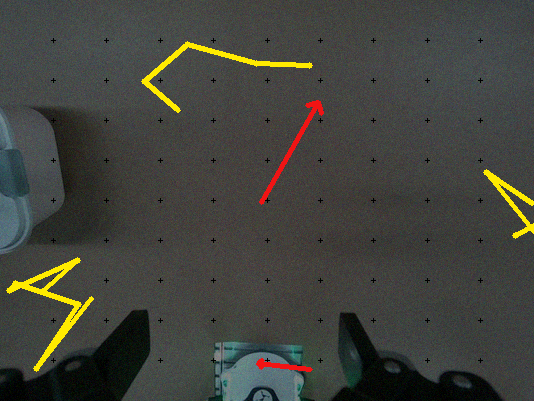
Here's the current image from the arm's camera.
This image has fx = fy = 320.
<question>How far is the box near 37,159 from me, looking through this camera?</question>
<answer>519 mm</answer>
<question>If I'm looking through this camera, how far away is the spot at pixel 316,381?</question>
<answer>746 mm</answer>
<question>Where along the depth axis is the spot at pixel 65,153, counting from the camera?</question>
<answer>594 mm</answer>
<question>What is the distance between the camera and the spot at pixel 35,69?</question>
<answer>551 mm</answer>
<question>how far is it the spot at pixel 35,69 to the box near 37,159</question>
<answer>166 mm</answer>
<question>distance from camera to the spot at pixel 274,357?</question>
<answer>701 mm</answer>
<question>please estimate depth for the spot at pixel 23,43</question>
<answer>539 mm</answer>
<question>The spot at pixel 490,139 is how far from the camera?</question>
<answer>581 mm</answer>
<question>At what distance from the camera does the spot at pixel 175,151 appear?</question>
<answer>592 mm</answer>
